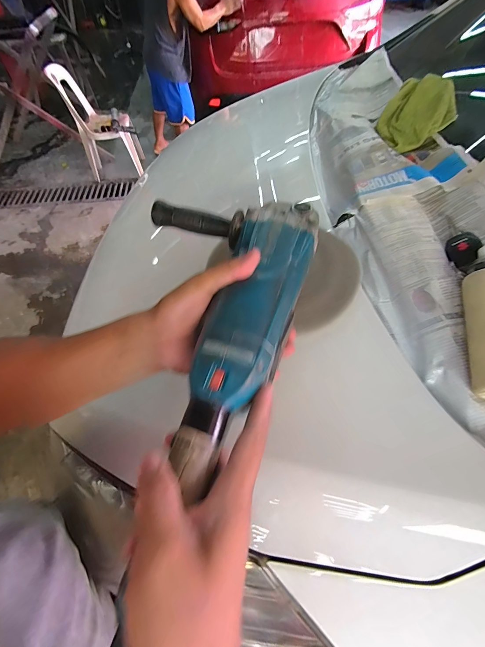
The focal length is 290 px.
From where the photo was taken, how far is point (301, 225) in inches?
12.51

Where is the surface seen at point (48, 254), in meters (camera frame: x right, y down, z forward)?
(-1.453, -0.521, 2.184)

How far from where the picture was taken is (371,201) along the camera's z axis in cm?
48.6

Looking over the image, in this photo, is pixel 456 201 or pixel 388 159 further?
pixel 388 159

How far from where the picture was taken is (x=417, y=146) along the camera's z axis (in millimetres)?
552

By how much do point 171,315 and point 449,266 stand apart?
384mm

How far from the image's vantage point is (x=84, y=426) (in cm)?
51.3

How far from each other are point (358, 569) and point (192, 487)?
9.69 inches

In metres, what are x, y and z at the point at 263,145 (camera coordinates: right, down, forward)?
(0.083, -0.706, 1.156)

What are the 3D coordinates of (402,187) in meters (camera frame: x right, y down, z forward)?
(0.269, -0.229, 0.491)

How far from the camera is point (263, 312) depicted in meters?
0.257

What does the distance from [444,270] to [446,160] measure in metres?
0.234

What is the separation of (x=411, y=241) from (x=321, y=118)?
495mm

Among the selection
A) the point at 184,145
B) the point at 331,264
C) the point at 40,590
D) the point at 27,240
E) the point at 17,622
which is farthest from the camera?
the point at 27,240

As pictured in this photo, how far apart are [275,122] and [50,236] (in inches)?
80.06

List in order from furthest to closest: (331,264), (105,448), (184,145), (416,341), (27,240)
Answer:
1. (27,240)
2. (184,145)
3. (105,448)
4. (331,264)
5. (416,341)

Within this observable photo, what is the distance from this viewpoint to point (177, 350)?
28.8 cm

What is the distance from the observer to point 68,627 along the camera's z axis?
28.4 cm

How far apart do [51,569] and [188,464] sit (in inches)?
9.97

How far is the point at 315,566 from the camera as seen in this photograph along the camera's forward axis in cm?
31.8

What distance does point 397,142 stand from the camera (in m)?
0.571

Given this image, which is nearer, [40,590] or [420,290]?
[40,590]
